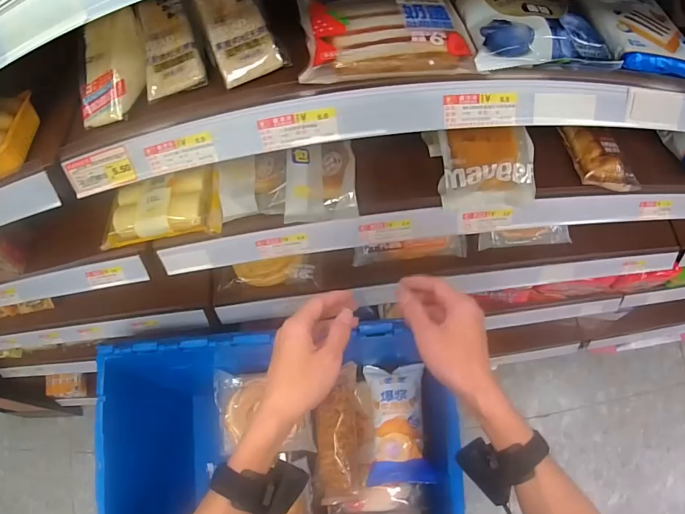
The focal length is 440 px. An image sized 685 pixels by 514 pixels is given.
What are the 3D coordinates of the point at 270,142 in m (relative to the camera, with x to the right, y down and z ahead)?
(-0.060, -0.096, 0.359)

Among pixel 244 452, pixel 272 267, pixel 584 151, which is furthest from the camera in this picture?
pixel 272 267

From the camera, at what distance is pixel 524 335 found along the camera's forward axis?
1.37 m

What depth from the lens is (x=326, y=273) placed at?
0.72 meters

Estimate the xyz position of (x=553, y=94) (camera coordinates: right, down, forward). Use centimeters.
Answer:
(18.0, -14.7, 33.6)

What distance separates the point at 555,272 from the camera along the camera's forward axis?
2.404ft

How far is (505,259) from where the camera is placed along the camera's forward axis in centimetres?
72.2

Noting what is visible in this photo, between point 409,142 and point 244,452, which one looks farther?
point 409,142

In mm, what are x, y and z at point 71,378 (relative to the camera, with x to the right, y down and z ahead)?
(-898, 371, 1220)

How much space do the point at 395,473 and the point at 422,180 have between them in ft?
1.47

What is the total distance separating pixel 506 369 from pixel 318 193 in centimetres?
113.1

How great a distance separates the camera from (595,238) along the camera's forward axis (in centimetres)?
72.7

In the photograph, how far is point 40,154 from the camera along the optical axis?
0.37m

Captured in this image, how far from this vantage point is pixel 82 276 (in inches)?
21.52

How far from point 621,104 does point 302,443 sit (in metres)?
0.67

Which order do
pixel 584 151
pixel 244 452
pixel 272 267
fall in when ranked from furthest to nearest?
pixel 272 267 → pixel 584 151 → pixel 244 452

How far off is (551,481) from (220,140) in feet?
1.33

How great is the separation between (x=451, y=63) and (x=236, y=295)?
0.54 meters

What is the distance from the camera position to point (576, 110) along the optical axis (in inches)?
13.57

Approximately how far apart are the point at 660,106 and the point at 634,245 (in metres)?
0.49

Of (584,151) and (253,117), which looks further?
(584,151)

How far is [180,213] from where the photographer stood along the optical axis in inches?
19.85

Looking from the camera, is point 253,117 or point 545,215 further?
point 545,215
